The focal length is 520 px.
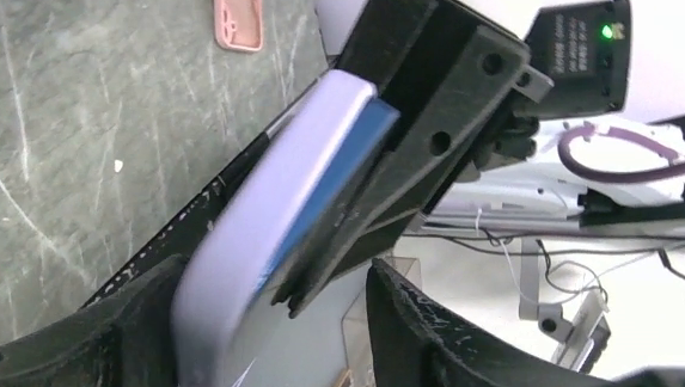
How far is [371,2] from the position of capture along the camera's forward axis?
192 millimetres

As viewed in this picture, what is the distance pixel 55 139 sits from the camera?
35.2 centimetres

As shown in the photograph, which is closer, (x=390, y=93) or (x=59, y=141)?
(x=390, y=93)

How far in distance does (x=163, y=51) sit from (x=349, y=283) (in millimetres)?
515

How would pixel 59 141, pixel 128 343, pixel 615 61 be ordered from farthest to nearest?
pixel 59 141
pixel 615 61
pixel 128 343

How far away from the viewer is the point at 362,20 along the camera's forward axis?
19.4cm

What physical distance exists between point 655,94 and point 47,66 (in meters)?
0.71

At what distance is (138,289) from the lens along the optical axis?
10.6cm

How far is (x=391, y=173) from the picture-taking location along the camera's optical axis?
18.8 centimetres

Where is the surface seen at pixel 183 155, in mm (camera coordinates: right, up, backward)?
(-151, 36, -479)

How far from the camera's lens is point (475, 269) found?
41.57 inches

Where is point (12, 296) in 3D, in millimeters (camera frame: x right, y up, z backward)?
(-219, -69, -322)

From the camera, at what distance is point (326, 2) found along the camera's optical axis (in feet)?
2.56

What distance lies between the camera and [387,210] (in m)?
0.21

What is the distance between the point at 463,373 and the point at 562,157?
36.3cm

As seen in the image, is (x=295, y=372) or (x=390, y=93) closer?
(x=390, y=93)

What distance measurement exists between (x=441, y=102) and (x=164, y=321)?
0.406 feet

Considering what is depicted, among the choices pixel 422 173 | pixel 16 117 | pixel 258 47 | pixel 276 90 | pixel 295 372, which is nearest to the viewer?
pixel 422 173

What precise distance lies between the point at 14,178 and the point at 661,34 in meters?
0.71

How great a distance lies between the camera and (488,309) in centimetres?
113.5

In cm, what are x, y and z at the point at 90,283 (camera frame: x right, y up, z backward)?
(-19.4, -6.9, -37.9)

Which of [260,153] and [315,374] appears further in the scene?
[315,374]

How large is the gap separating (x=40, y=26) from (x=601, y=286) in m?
0.91
